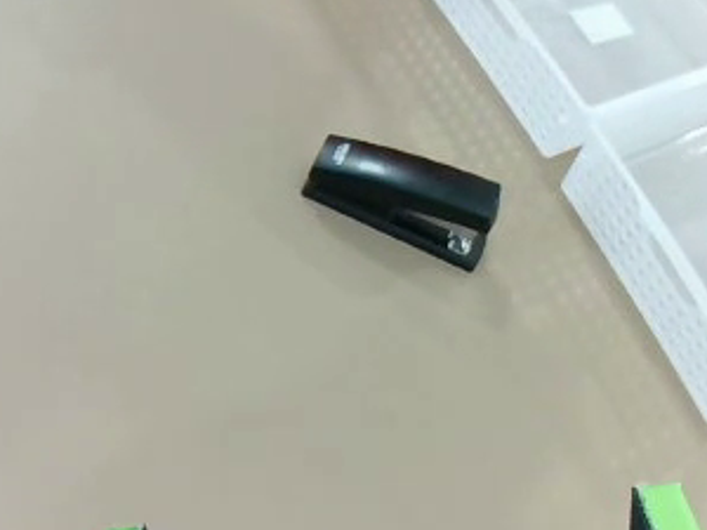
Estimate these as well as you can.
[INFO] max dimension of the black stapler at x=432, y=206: 0.11 m
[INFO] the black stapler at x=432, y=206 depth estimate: 0.50 m
